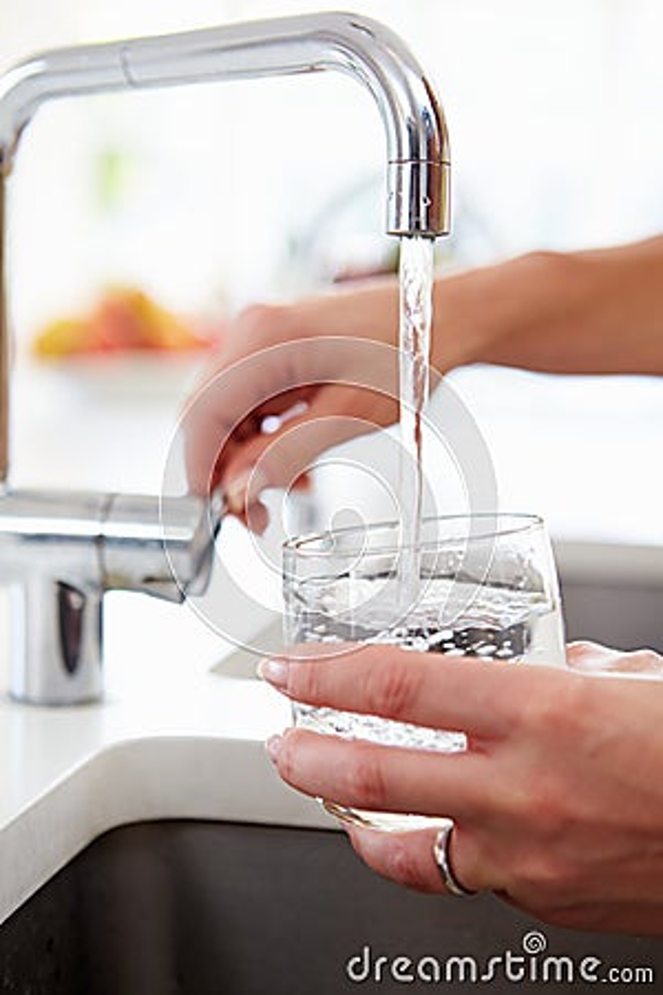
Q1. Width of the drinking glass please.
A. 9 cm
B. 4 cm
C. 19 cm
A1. A

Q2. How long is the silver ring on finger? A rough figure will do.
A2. 2 cm

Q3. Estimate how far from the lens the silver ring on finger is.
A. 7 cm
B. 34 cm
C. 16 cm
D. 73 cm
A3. D

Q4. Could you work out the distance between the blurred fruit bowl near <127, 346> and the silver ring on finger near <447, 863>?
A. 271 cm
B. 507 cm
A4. A

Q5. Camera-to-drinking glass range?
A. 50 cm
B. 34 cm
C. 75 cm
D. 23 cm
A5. C

